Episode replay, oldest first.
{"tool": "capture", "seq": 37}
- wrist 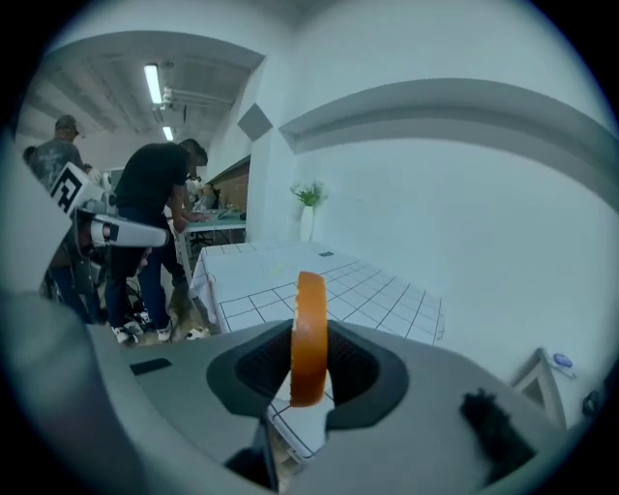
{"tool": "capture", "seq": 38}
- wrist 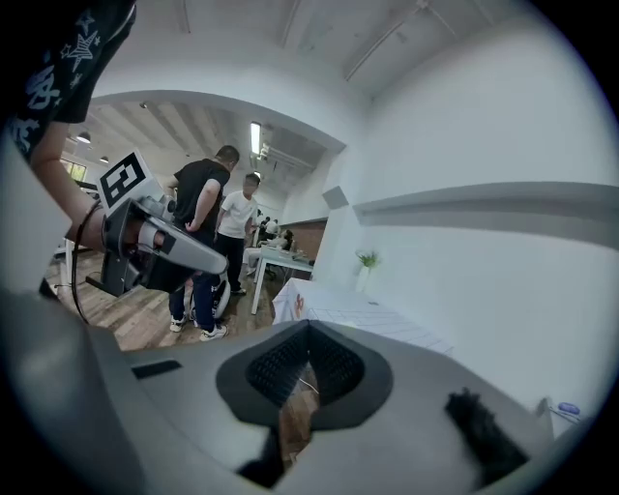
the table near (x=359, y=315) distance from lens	64.0 centimetres
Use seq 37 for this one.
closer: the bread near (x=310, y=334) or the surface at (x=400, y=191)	the bread near (x=310, y=334)
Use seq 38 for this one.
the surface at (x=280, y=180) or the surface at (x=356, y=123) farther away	the surface at (x=280, y=180)
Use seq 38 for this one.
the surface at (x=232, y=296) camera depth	183.8 centimetres
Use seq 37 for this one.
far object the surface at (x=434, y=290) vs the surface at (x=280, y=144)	the surface at (x=280, y=144)
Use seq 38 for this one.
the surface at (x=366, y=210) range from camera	134.6 centimetres
